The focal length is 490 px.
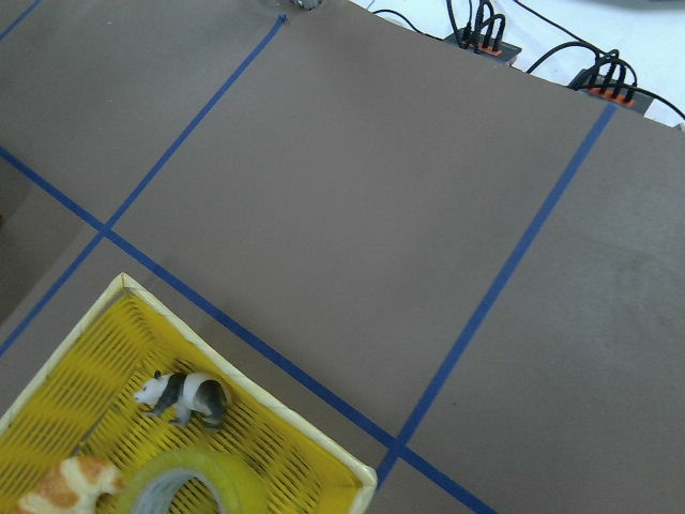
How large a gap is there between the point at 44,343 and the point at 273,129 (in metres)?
0.339

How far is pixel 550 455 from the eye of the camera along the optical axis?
0.394 metres

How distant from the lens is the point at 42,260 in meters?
0.563

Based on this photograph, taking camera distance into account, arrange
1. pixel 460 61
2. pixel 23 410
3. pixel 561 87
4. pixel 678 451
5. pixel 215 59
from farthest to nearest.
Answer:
pixel 215 59 → pixel 460 61 → pixel 561 87 → pixel 23 410 → pixel 678 451

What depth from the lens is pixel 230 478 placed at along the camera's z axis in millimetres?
377

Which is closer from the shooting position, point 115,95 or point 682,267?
point 682,267

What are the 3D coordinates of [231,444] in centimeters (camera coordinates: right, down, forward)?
(-9.8, 16.8, 43.7)

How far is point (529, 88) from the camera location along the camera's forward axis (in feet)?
1.733

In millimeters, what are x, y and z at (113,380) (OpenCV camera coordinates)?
(-215, 118, 464)

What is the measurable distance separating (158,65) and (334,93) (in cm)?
25.1

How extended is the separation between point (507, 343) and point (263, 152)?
331 mm

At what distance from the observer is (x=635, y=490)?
374 millimetres

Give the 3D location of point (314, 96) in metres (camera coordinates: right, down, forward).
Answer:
(-0.034, -0.186, 0.580)

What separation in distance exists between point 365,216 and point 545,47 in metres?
0.376

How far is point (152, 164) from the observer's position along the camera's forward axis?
587mm

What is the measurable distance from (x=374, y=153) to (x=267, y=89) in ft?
0.550

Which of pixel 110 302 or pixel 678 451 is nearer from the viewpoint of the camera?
pixel 678 451

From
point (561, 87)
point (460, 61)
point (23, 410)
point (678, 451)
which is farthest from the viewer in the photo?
point (460, 61)

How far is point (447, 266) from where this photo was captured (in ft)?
1.544

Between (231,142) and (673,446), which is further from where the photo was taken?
(231,142)

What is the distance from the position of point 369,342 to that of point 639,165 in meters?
0.309

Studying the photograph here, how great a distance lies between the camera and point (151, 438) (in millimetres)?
451

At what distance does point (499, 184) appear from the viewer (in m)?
0.492
